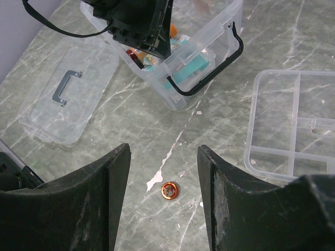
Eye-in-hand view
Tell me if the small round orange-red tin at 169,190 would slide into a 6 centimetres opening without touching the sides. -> yes
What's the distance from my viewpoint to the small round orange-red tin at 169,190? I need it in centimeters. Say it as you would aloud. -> thirty-one centimetres
